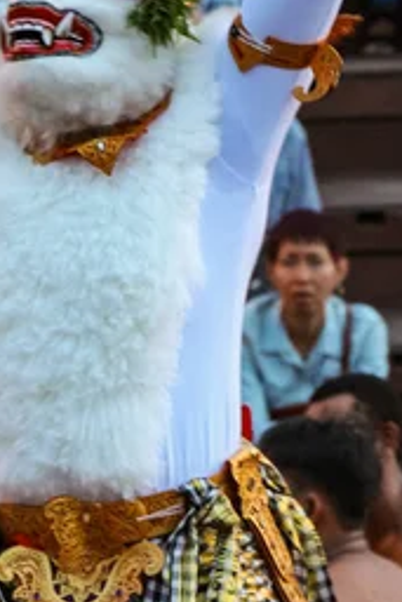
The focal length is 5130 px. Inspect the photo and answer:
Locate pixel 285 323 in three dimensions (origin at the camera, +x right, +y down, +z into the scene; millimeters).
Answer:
(242, 64, 14683)

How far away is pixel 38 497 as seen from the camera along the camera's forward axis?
7.45 m

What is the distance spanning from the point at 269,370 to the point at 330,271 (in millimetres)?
366

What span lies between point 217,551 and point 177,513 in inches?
3.4

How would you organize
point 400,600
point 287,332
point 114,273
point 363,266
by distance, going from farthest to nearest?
point 363,266
point 287,332
point 400,600
point 114,273

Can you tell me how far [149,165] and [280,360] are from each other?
283 inches

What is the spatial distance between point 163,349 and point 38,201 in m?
0.29

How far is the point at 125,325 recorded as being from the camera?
24.1ft

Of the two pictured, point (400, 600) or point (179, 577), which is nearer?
point (179, 577)

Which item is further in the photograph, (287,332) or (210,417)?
(287,332)

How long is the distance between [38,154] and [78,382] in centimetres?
40

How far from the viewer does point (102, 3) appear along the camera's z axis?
295 inches

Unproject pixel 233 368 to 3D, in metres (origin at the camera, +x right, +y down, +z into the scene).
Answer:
(0.05, 0.10, 7.82)

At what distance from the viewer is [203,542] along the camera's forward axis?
7488mm

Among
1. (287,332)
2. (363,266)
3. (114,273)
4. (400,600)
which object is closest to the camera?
(114,273)

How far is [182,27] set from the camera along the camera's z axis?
7.54m

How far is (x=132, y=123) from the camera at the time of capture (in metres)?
7.54

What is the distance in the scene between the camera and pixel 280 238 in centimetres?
1452

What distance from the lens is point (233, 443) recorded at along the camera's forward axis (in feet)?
25.5

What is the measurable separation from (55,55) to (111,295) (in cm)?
37

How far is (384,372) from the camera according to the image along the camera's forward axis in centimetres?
1476

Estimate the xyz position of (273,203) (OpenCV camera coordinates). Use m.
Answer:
(0.23, -0.31, 16.49)
